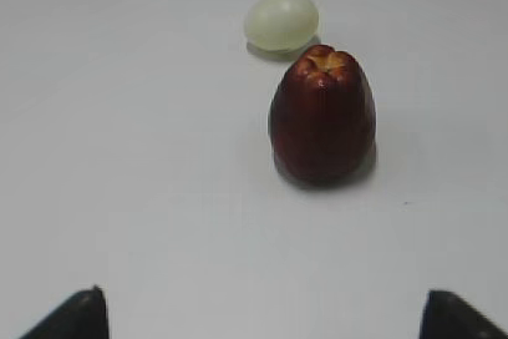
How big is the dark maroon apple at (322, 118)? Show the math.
True size ≈ 8.9 cm
Edge pixels: (322, 45), (322, 183)
Size in pixels = 183 - 45 = 138 px
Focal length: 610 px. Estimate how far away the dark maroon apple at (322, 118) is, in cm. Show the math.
Depth = focal length * true size / size in pixels = 610 * 8.9 / 138 = 39.3 cm
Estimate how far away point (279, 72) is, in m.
0.489
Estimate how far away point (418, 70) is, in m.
0.484
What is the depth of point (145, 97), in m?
0.479
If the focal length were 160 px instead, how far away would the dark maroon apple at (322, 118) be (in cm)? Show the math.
Depth = focal length * true size / size in pixels = 160 * 8.9 / 138 = 10.3 cm
